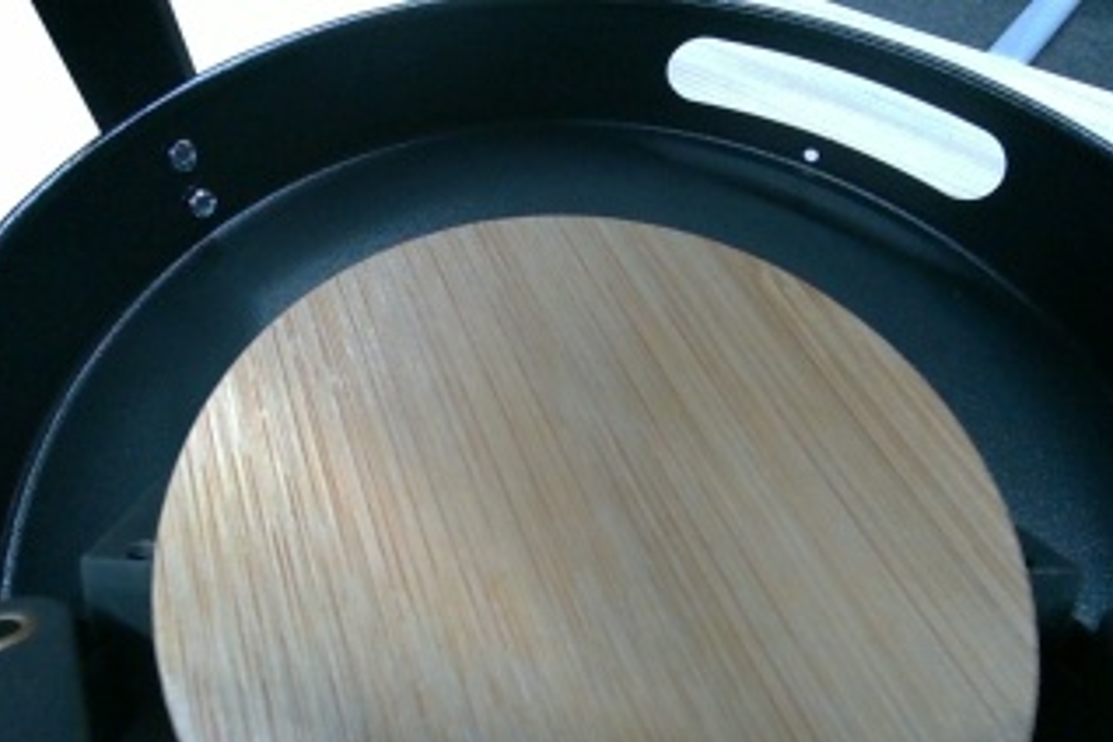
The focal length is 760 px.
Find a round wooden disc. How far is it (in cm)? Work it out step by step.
Pixel: (593, 586)
Opposite edges: (162, 529), (1009, 525)
Span in the image = sqrt((1009 - 162)**2 + (529 - 525)**2) = 847 px
True span ~ 7.8 cm
Depth = focal length * true span / span in the image = 760 * 7.8 / 847 = 7.0 cm
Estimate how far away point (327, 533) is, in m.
0.069
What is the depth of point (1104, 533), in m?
0.153
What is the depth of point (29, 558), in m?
0.150
